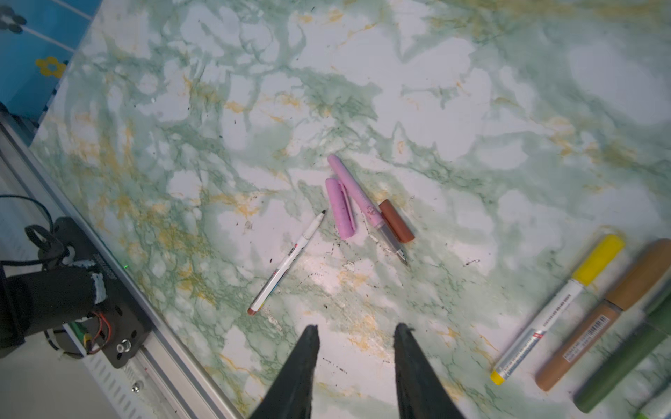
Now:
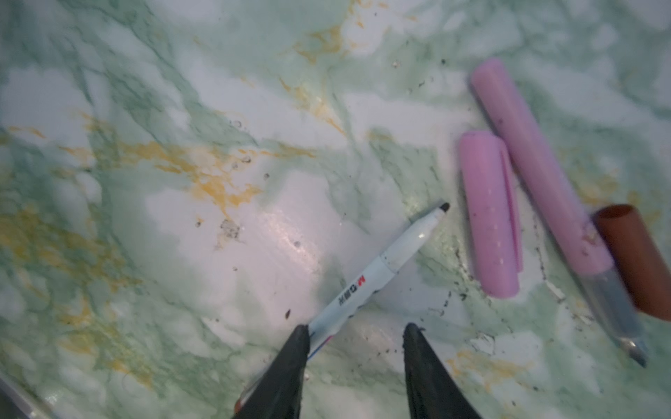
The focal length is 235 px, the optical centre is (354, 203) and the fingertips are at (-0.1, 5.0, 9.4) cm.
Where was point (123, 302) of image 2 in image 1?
[205, 262]
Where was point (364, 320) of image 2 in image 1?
[301, 260]
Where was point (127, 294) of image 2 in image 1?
[207, 259]
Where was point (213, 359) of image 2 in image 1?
[240, 287]
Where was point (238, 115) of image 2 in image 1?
[252, 180]
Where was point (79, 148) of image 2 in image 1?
[195, 198]
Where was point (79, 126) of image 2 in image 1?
[196, 190]
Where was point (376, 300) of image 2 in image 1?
[305, 250]
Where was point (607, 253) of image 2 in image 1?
[382, 220]
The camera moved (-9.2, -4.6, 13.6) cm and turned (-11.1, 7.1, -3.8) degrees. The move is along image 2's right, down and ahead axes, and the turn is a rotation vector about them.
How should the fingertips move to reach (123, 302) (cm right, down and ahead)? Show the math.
In image 1: (205, 262)
Lens distortion: small
Without the rotation = (205, 262) rotated by (11.1, -7.1, 3.8) degrees = (163, 207)
Disparity in y = 207 - 302 = -95 px
Pixels from centre = 207 - 203 = 4 px
Depth = (focal length * move down - pixels from centre * move ahead) / disparity = (235 * (-4.6) - 4 * 13.6) / (-95) = (-1081 - 54.4) / (-95) = -1135.4 / (-95) = 12.0 cm
Right of the camera ~ -11.9 cm
Down from the camera ~ 4.7 cm
From the fingertips = (right, down, depth) - fingertips = (-11.9, 4.7, 12.0) - (-0.1, 5.0, 9.4) = (-11.8, -0.3, 2.6) cm
Between the fingers? no
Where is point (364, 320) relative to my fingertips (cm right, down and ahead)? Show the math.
In image 1: (301, 260)
Lens distortion: small
Without the rotation = (301, 260) rotated by (11.1, -7.1, 3.8) degrees = (269, 210)
Disparity in y = 210 - 320 = -110 px
Pixels from centre = 210 - 203 = 7 px
Depth = (focal length * move down - pixels from centre * move ahead) / disparity = (235 * (-4.6) - 7 * 13.6) / (-110) = (-1081 - 95.2) / (-110) = -1176.2 / (-110) = 10.7 cm
Right of the camera ~ 0.5 cm
Down from the camera ~ 5.0 cm
From the fingertips = (right, down, depth) - fingertips = (0.5, 5.0, 10.7) - (-0.1, 5.0, 9.4) = (0.6, 0.0, 1.3) cm
Between the fingers? maybe
